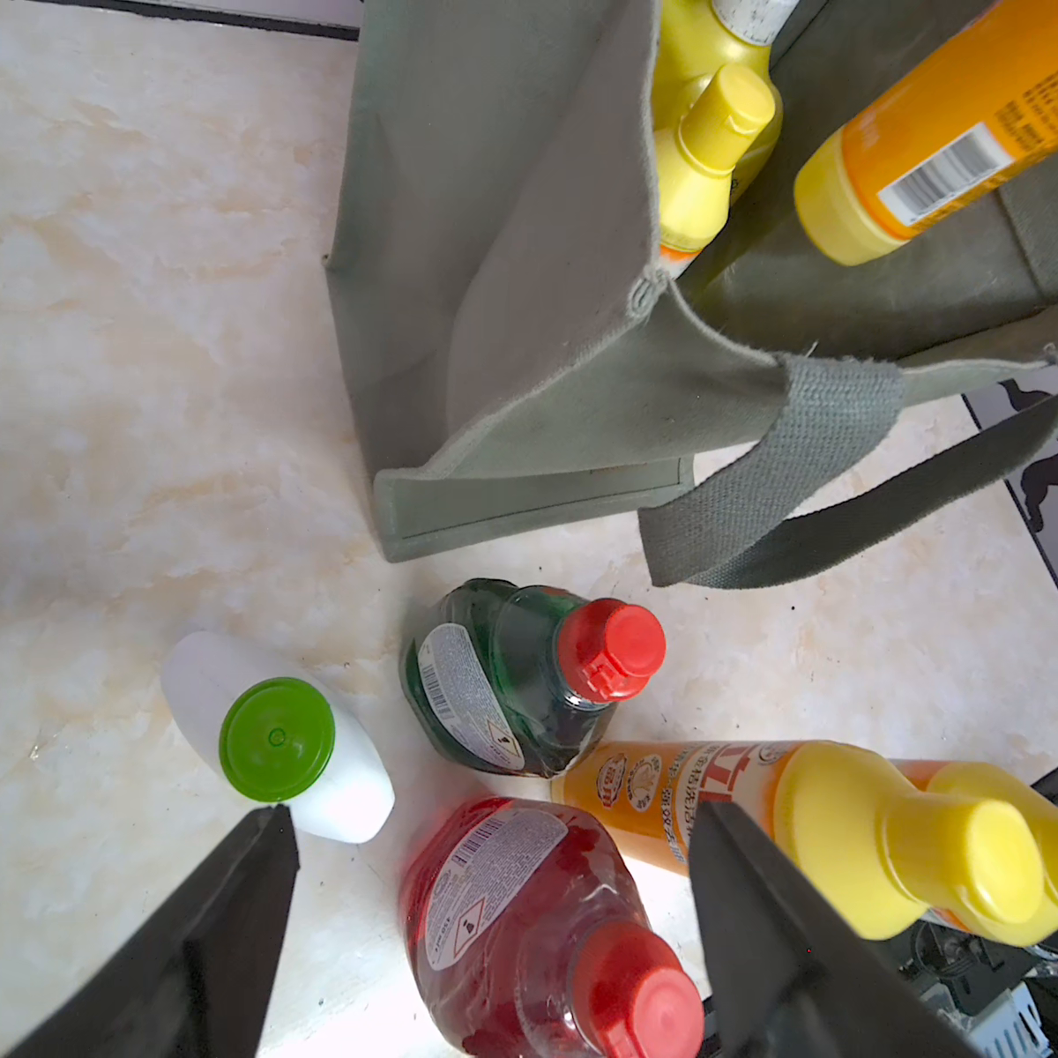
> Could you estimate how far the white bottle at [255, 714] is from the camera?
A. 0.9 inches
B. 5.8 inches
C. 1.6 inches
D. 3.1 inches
B
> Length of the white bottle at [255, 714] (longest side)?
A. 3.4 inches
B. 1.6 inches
A
